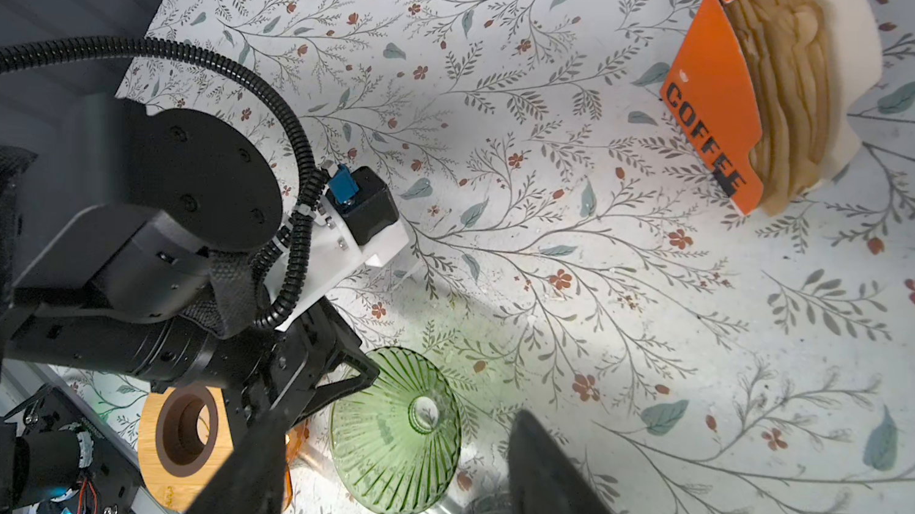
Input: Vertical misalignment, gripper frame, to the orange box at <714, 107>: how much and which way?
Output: up by 14 millimetres
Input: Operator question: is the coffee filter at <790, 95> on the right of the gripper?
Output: yes
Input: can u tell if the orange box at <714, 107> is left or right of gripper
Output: right
